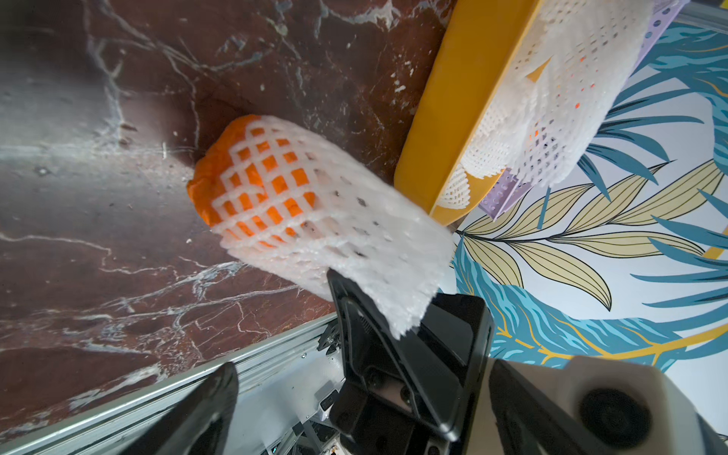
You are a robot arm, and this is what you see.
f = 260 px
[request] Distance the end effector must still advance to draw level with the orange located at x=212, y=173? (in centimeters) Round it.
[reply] Roughly 5 centimeters ahead of the tips.
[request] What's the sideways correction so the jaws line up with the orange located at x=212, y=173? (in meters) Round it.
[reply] Probably 0.07 meters to the left.
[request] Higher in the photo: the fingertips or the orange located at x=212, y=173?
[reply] In the photo, the orange located at x=212, y=173 appears higher than the fingertips.
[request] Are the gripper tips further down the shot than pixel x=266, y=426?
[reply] No.
